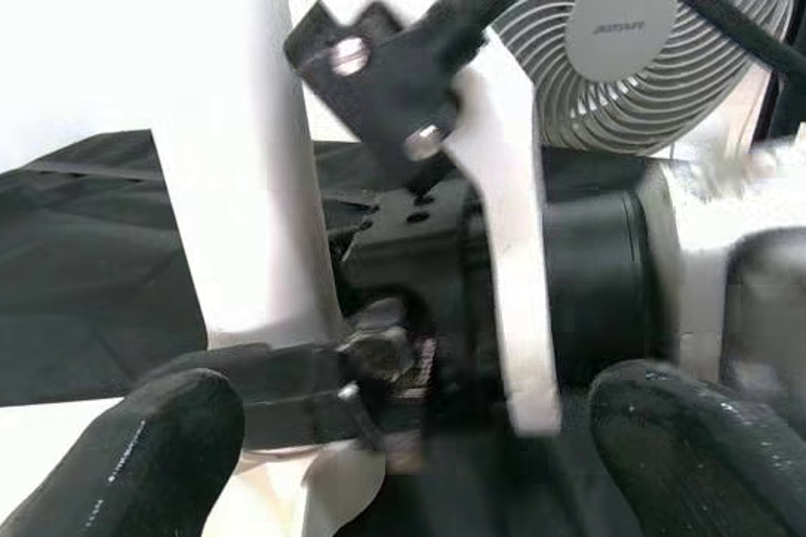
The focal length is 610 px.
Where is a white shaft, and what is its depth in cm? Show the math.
Position in the image: (234, 144)
Edges: (167, 188), (313, 164)
Span in the image = sqrt((313 - 167)**2 + (188 - 164)**2) = 148 px
Physical span ~ 3.4 cm
Distance = focal length * physical span / span in the image = 610 * 3.4 / 148 = 14.0 cm
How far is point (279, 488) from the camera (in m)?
0.151
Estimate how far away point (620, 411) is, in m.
0.089
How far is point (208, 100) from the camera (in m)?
0.127
